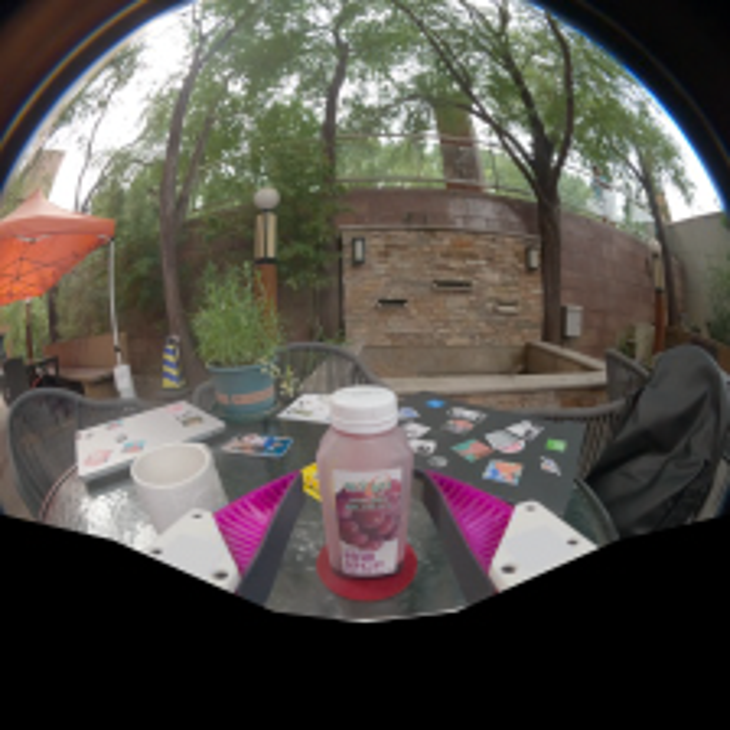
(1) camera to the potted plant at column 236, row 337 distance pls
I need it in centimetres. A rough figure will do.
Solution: 51 cm
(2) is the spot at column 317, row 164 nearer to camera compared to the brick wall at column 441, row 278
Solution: yep
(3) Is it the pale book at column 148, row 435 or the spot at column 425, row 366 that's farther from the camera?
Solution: the spot at column 425, row 366
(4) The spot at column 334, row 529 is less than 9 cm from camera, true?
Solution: nope
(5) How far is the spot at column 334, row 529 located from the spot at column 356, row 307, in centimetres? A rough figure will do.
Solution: 328 cm
